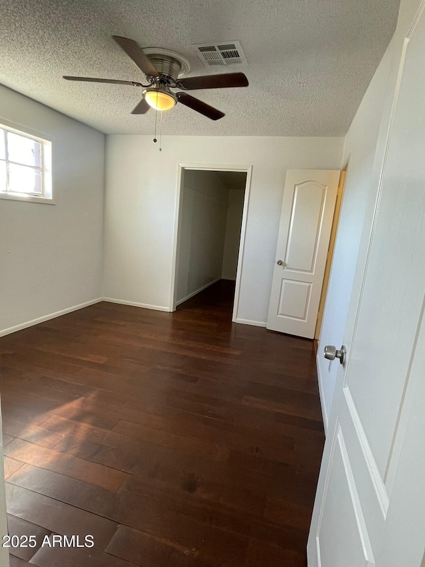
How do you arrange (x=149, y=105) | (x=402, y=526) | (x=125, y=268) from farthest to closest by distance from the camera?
1. (x=125, y=268)
2. (x=149, y=105)
3. (x=402, y=526)

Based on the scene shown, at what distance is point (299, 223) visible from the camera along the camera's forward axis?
3646mm

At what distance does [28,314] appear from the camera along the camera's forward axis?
346 cm

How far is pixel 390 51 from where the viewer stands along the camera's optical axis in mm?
1689

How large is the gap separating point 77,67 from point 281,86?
1664mm

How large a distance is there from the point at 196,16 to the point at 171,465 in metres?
2.62

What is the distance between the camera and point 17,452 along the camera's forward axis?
172cm

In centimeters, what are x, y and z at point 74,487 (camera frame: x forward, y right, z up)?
(152, -73, -107)

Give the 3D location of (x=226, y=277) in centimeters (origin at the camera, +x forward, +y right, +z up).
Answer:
(755, 37, 16)

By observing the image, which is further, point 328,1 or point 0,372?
point 0,372

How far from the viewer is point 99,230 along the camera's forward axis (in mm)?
4488

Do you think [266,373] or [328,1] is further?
[266,373]

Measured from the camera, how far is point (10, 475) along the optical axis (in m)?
1.57

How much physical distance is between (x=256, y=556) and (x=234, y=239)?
6585 mm

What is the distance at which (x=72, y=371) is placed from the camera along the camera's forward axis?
2619 mm

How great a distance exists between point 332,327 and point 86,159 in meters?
3.81

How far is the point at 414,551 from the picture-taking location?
431 millimetres

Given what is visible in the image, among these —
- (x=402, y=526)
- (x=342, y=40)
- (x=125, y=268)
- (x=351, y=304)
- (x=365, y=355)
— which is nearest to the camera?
(x=402, y=526)

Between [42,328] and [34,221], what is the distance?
1.26 metres

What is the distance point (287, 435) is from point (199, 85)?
2.48m

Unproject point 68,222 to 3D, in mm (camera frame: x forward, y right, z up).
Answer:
(3861, -1922, 817)

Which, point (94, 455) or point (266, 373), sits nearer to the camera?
point (94, 455)

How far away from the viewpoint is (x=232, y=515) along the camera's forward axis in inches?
56.5
